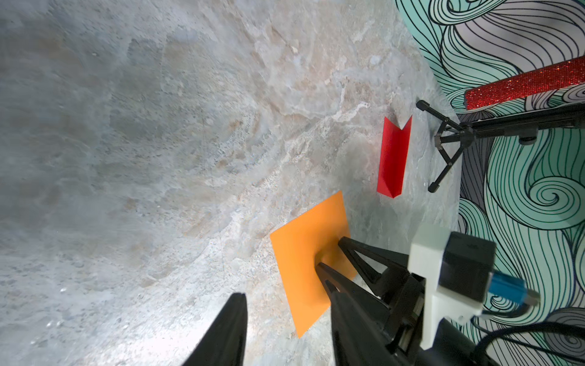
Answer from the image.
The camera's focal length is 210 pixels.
| the orange paper at (303, 250) lateral offset | right 0.6 in |
| the orange paper at (303, 250) distance to camera | 9.0 in |
